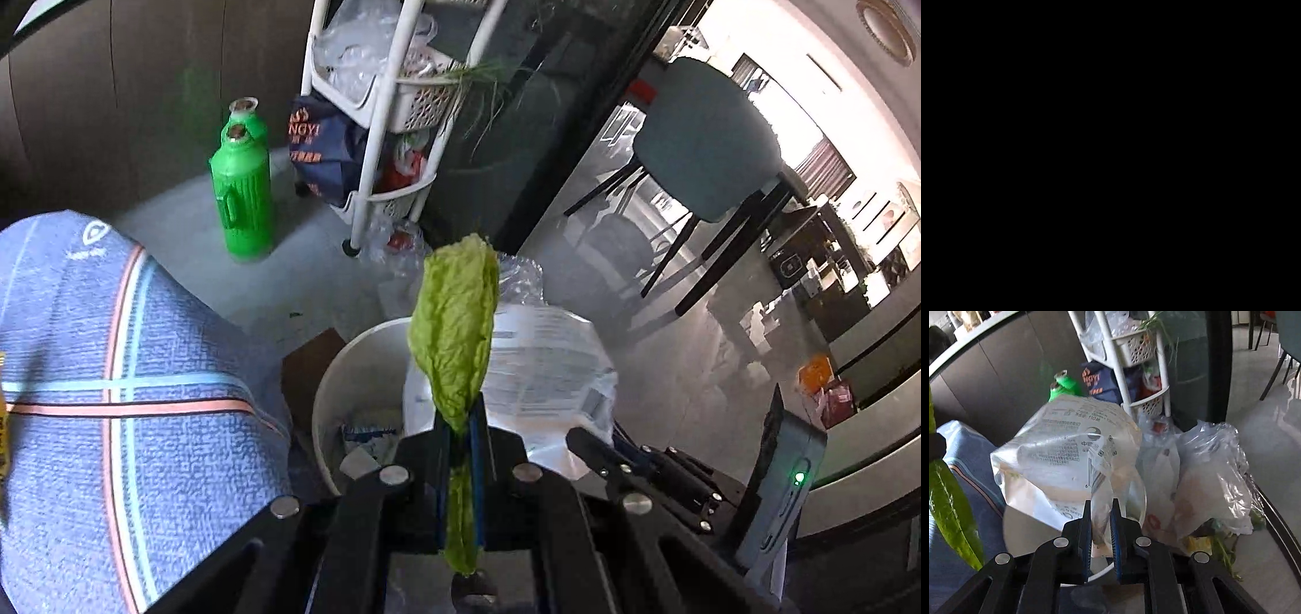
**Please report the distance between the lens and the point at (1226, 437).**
Approx. 55.6cm

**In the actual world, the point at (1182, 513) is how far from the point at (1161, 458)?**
Approx. 20.2cm

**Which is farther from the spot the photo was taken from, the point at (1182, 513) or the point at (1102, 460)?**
The point at (1182, 513)

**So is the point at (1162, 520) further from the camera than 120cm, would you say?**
No

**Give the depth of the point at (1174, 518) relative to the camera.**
Approx. 50.9cm

